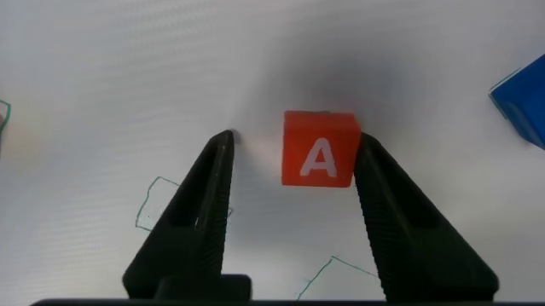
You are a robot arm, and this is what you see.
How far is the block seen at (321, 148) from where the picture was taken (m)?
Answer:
0.107 metres
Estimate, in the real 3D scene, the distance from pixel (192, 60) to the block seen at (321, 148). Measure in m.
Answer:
0.062 metres
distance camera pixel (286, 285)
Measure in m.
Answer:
0.172 metres
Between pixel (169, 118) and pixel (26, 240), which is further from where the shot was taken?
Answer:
pixel (26, 240)
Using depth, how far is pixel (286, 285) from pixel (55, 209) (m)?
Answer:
0.140 metres
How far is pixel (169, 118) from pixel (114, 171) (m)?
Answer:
0.043 metres
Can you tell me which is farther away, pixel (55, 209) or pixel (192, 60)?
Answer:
pixel (55, 209)
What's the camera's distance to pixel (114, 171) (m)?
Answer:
0.135 metres
